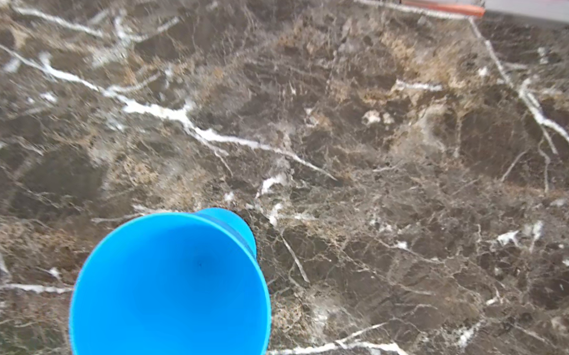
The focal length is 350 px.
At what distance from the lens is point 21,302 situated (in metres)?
0.287

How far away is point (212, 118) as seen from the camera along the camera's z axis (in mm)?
311

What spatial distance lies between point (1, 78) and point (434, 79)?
1.270 feet

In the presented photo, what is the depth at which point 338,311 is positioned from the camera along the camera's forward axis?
314 millimetres

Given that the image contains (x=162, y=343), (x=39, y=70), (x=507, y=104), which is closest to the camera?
(x=162, y=343)

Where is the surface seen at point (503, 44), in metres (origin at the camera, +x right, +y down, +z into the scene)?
(0.198, -0.113, 0.342)

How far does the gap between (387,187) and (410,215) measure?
31 mm

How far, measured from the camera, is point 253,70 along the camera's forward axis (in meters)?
0.317

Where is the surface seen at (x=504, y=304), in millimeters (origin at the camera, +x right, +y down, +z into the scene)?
(196, 107, 329)

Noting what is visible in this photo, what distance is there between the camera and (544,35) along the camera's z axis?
346mm

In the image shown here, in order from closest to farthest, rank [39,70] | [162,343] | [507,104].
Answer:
[162,343] < [39,70] < [507,104]

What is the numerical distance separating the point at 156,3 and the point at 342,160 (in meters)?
0.213

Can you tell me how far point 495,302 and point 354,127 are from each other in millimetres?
194

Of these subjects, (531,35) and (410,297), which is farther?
(531,35)

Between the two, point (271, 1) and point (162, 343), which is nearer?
point (162, 343)

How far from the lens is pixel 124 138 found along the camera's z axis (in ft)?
0.993

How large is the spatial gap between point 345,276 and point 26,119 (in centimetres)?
31.1

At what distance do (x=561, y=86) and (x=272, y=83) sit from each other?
0.265 m

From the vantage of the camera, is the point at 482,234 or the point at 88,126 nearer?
the point at 88,126

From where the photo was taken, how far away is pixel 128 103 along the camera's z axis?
12.00 inches

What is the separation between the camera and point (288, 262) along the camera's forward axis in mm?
312

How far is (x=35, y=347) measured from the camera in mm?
286

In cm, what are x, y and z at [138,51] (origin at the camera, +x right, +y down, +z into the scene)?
(-13.1, -10.5, 30.8)
